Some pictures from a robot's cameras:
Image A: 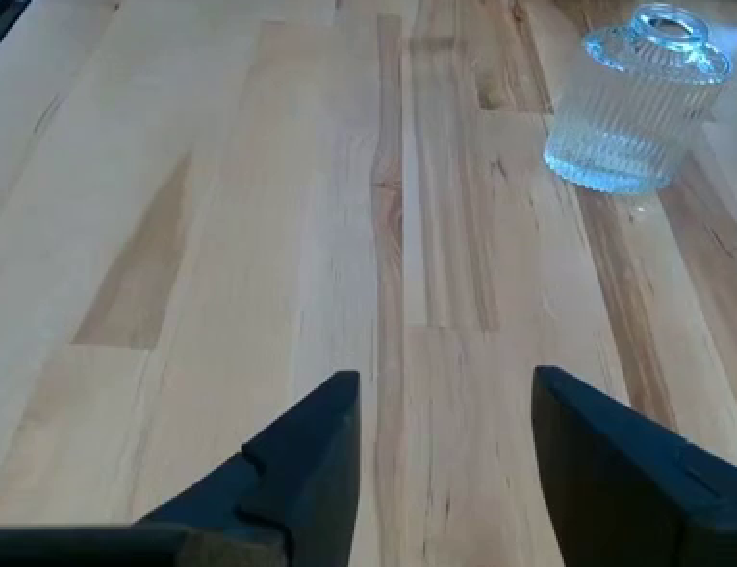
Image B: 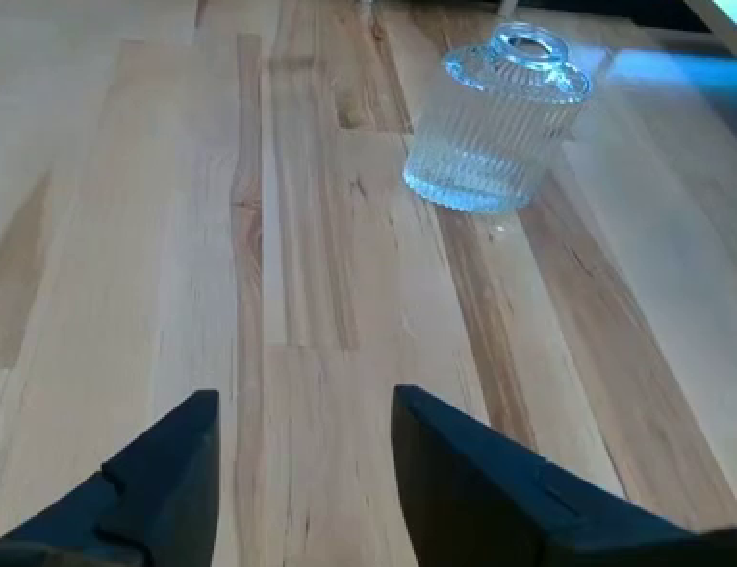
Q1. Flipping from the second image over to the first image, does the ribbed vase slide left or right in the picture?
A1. Right.

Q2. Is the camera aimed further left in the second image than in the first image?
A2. No.

